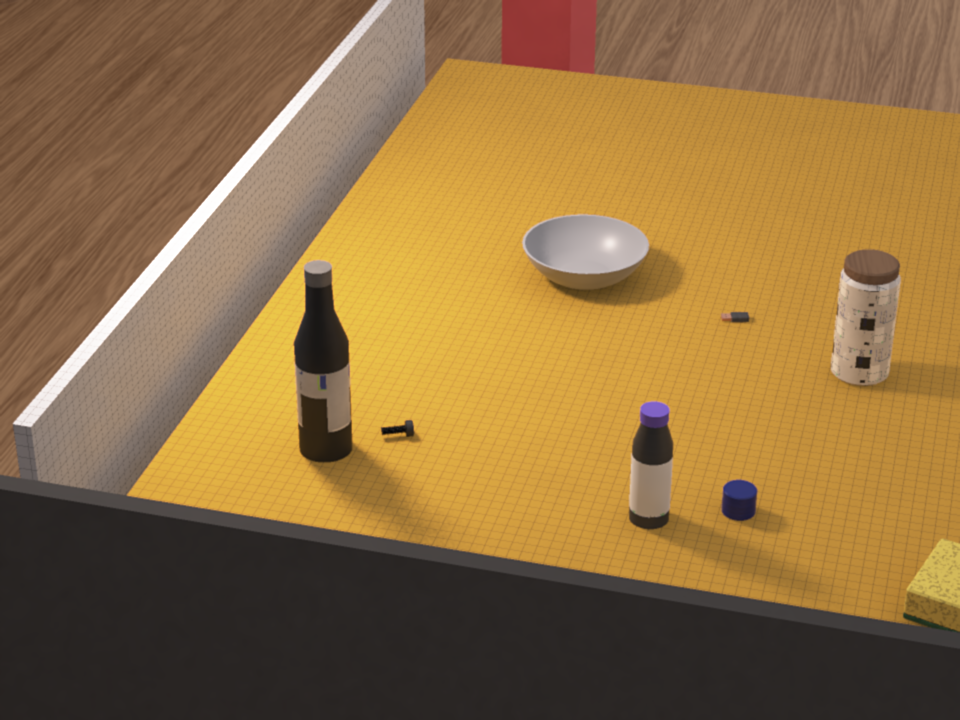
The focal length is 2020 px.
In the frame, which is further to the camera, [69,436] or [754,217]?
[754,217]

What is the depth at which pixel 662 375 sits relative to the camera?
2.401 metres

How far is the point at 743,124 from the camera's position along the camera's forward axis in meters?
3.012

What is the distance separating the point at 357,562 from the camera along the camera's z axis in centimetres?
168.6

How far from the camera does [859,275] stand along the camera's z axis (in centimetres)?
230.7

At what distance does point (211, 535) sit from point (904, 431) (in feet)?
3.028

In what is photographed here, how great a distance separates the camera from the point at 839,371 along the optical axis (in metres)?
2.380

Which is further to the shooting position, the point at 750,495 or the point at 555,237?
the point at 555,237

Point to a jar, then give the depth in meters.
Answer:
(866, 317), 2.326 meters

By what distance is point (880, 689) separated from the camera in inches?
63.33

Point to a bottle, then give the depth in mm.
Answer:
(651, 468), 2096 mm

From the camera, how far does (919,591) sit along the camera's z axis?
198.5 cm

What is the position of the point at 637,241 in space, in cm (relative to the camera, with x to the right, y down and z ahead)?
(20.4, -15.3, 261.5)

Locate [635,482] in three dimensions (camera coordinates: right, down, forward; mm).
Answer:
(163, 128, 2115)

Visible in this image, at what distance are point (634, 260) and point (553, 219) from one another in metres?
0.125

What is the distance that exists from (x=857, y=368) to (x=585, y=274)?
0.366 meters

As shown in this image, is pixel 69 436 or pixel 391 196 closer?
pixel 69 436

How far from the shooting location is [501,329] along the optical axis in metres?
2.493

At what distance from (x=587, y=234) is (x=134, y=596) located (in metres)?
1.055
